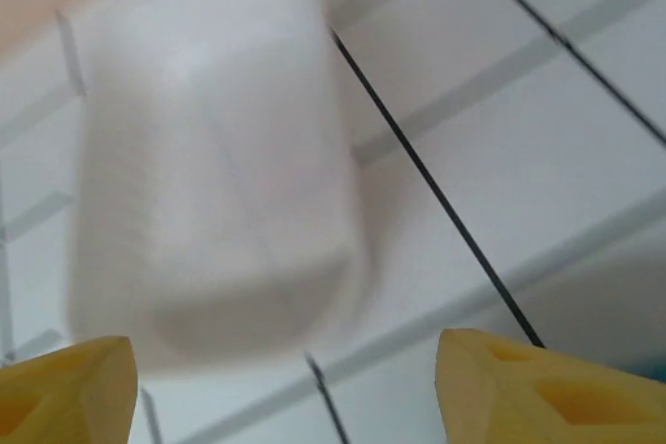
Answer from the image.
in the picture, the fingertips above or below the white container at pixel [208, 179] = below
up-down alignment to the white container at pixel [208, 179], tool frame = 8.3 cm down
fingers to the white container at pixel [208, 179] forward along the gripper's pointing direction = 23.2 cm
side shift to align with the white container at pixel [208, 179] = 4.5 cm left
